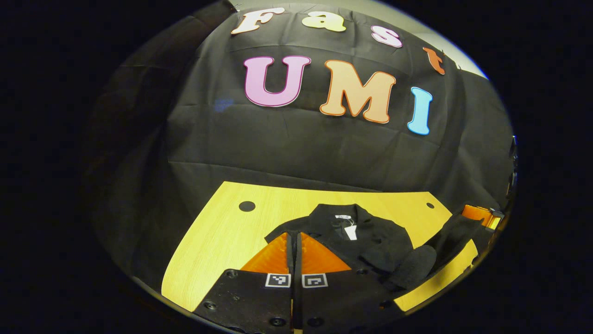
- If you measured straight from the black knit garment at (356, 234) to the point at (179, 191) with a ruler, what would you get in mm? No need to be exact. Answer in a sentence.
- A straight line from the black knit garment at (356, 234) to the point at (179, 191) would be 985 mm long.
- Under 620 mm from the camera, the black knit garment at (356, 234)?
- yes
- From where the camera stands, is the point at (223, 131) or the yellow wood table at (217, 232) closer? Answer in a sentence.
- Of the point at (223, 131) and the yellow wood table at (217, 232), the shallower in depth is the yellow wood table at (217, 232).
